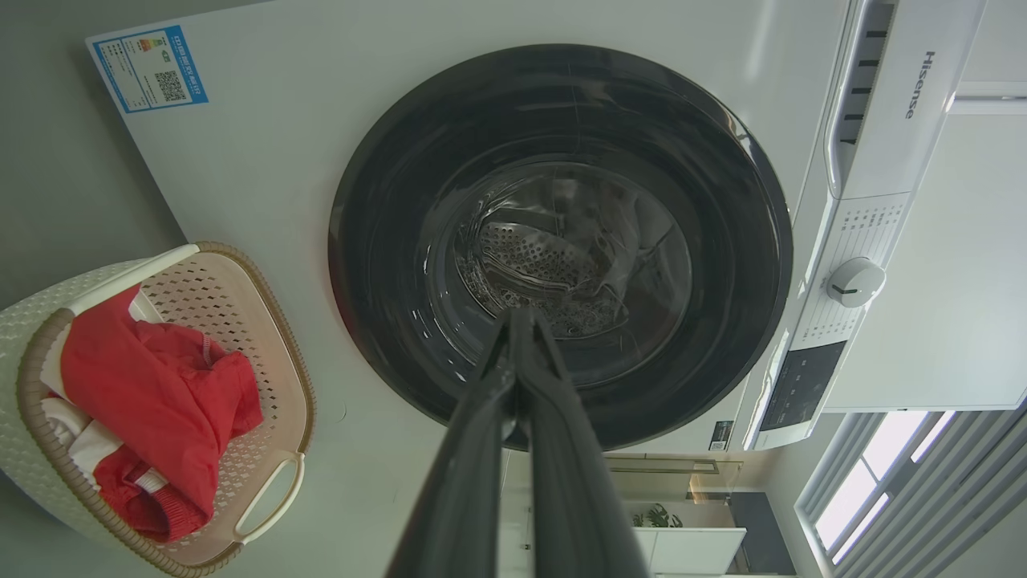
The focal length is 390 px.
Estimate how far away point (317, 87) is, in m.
0.357
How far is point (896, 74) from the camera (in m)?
0.338
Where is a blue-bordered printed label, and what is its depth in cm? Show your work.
Position in the image: (148, 63)
Edges: (142, 33), (157, 107)
Size in pixels = √((157 - 142)² + (107 - 33)²) = 76 px
True size ≈ 6.5 cm
Distance = focal length × true size / size in pixels = 390 × 6.5 / 76 = 33.4 cm
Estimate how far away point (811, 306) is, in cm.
47.0
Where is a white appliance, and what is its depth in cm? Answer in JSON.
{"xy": [298, 69], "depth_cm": 35.0}
